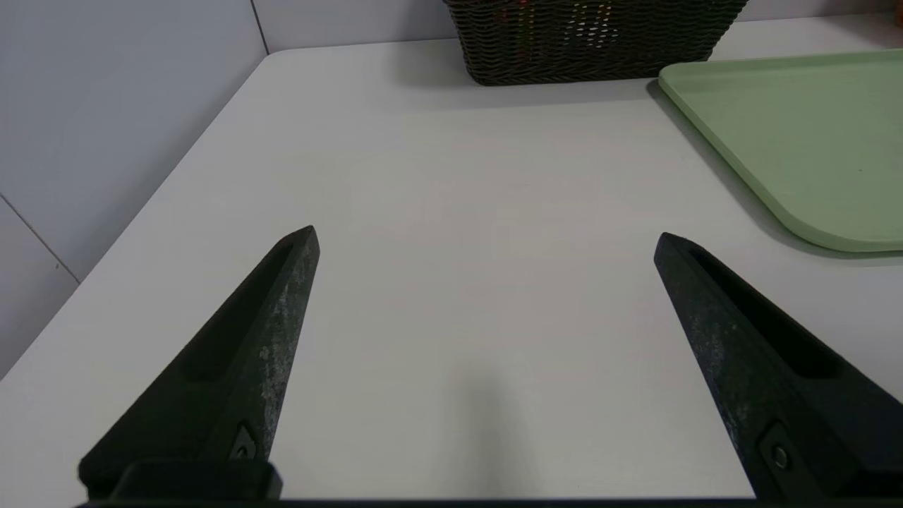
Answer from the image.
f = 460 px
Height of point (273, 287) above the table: 0.114 metres
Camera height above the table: 0.181 metres
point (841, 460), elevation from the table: 0.114 metres
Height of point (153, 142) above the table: 0.018 metres
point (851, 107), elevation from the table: 0.000 metres
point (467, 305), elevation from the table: 0.000 metres
